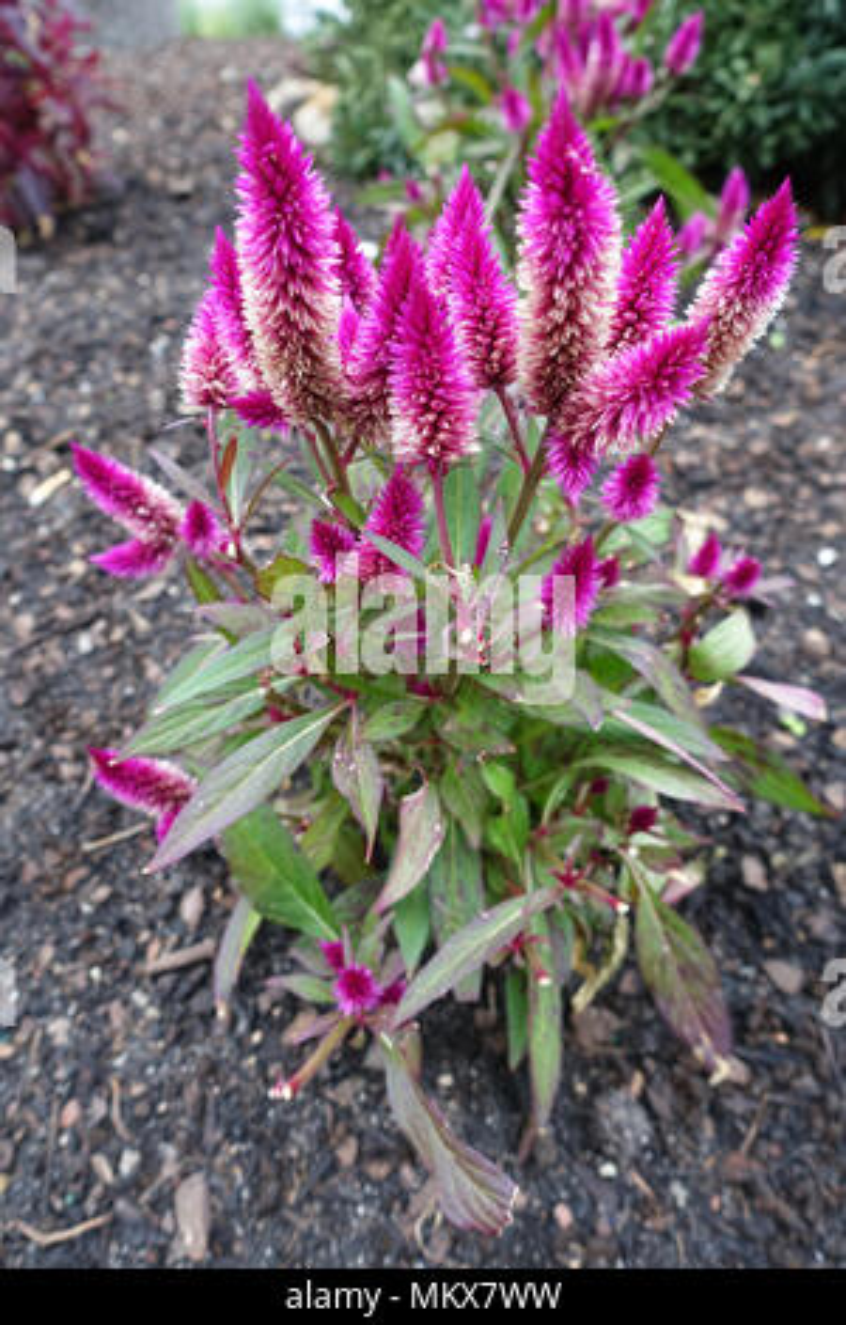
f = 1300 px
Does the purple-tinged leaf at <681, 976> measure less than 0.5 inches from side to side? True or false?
False

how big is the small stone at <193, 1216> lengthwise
1.2 inches

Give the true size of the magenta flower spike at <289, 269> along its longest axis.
3.1 inches

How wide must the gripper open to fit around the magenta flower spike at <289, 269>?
0.9 inches

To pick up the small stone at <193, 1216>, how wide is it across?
0.5 inches

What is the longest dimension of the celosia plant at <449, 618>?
13.7 inches

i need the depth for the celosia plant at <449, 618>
14.2 inches

